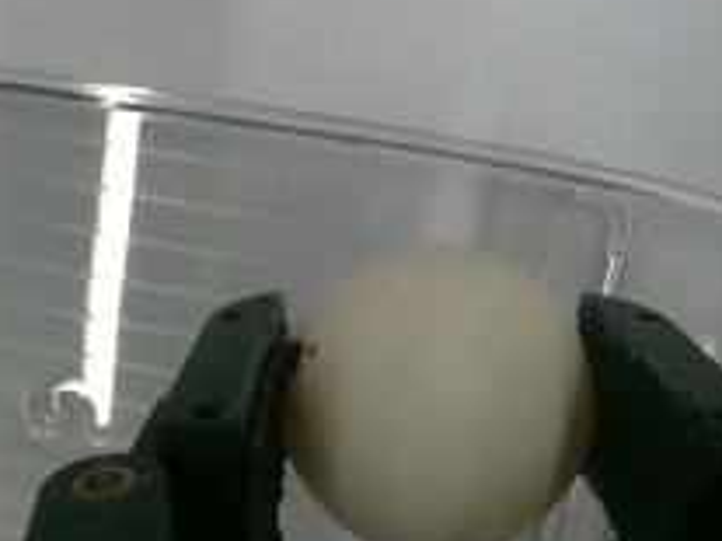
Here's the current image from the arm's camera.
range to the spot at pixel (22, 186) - 18.4 cm
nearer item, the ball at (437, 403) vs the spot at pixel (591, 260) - the ball at (437, 403)
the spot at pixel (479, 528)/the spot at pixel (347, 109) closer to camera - the spot at pixel (479, 528)
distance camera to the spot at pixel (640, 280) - 17.9 cm
